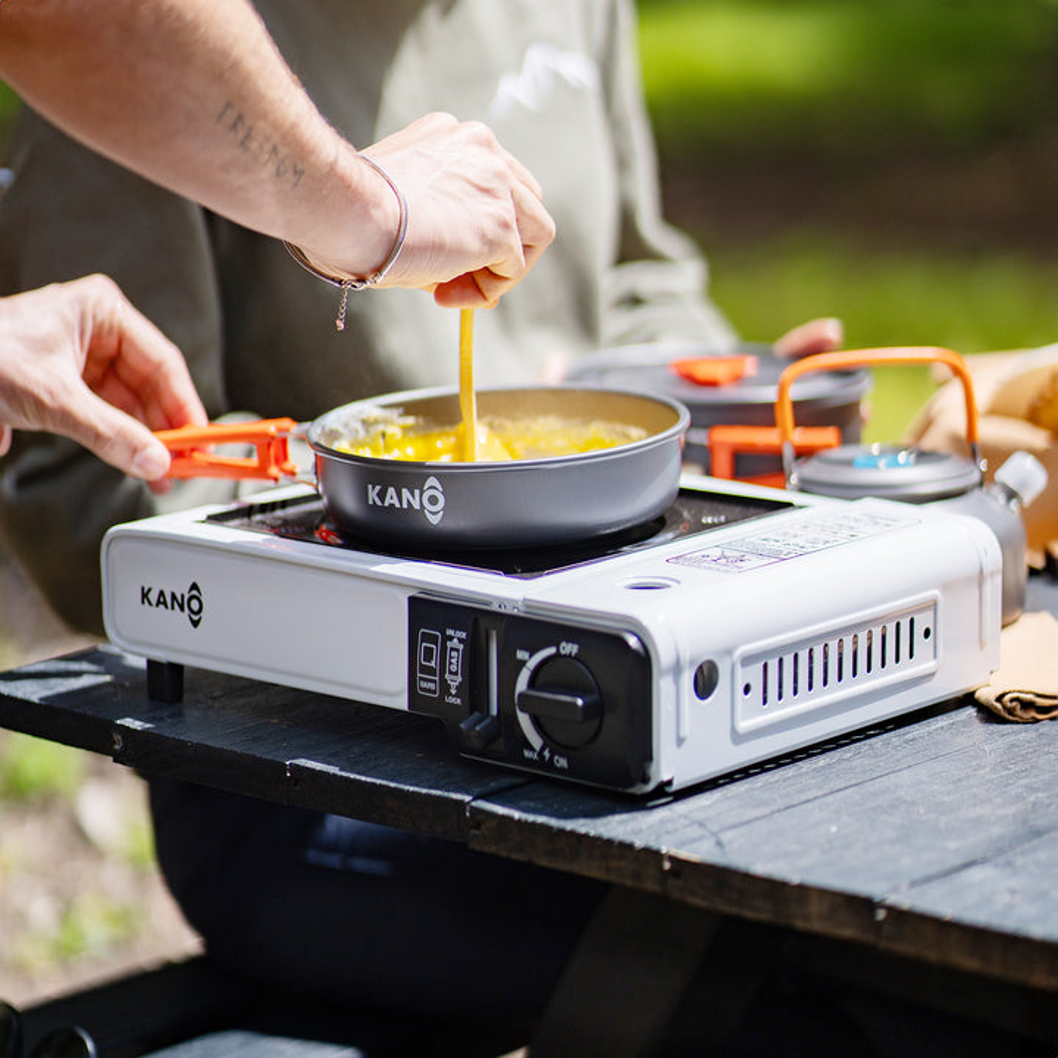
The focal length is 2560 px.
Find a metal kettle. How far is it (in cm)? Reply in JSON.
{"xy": [920, 465], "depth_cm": 145.5}
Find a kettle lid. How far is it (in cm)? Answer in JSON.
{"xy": [885, 473], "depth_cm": 144.3}
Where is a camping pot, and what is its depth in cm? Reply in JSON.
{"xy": [465, 488], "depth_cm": 129.0}
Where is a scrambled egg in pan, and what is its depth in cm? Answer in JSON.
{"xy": [491, 440], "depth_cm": 141.2}
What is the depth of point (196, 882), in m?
1.574
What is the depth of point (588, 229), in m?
1.907
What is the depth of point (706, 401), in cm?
160.2
